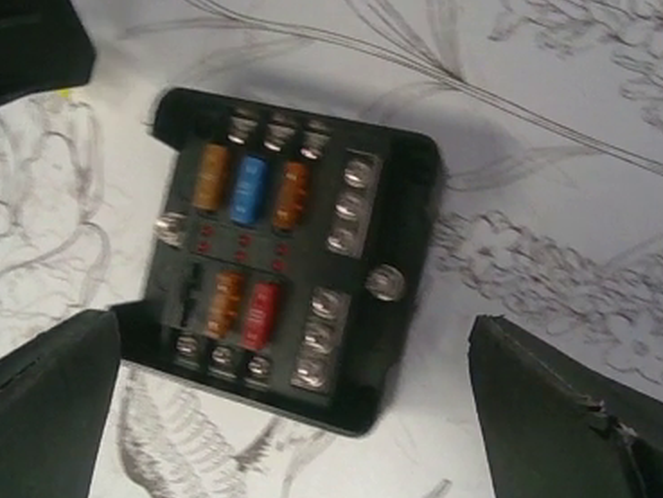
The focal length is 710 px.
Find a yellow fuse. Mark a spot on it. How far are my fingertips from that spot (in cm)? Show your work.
Where the fingertips would meet: at (276, 330), depth ≈ 14.9 cm
Yellow fuse: at (216, 159), depth ≈ 20.8 cm
Forward = object depth - fingertip depth = 20.8 - 14.9 = 5.9 cm
Right of the fingertips ≈ -2.0 cm
Down from the fingertips ≈ -4.3 cm
Total distance = √(forward² + right² + down²) = √(5.9² + (-2.0)² + (-4.3)²) = 7.6 cm
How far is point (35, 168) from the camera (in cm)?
26.3
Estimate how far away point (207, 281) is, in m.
0.21
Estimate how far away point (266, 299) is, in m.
0.20
